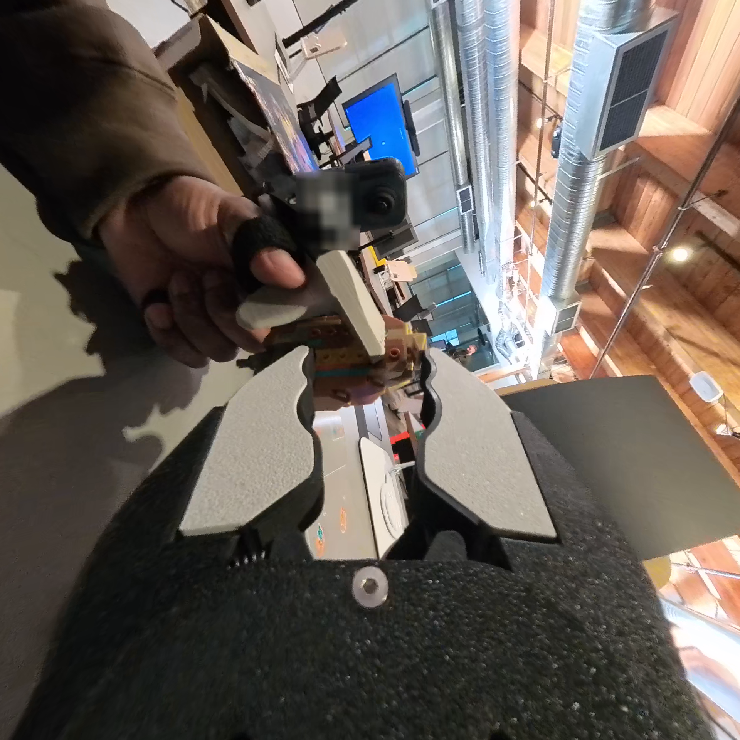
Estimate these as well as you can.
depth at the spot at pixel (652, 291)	3.23 metres
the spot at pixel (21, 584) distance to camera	0.12 metres
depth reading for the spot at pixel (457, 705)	0.04 metres
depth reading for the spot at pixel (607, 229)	3.69 metres
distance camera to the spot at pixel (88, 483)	0.15 metres
